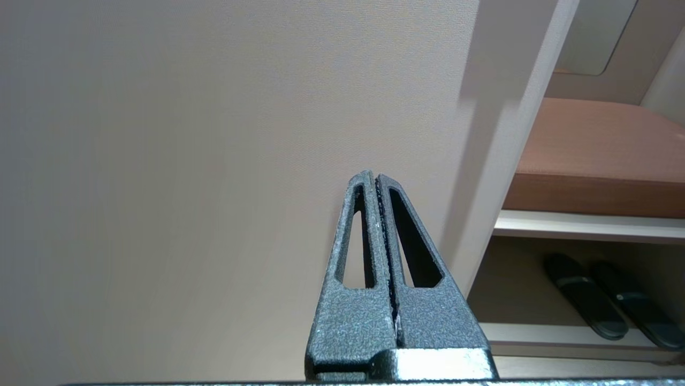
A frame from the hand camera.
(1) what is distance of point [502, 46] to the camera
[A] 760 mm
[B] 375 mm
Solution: [B] 375 mm
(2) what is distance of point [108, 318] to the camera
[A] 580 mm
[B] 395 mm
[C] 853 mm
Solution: [A] 580 mm
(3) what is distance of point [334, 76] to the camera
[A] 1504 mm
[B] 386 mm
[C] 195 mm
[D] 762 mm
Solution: [B] 386 mm
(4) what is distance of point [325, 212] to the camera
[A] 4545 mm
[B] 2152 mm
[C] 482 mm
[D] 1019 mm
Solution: [C] 482 mm
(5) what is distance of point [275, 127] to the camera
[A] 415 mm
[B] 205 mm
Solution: [A] 415 mm
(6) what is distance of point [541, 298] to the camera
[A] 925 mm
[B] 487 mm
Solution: [A] 925 mm
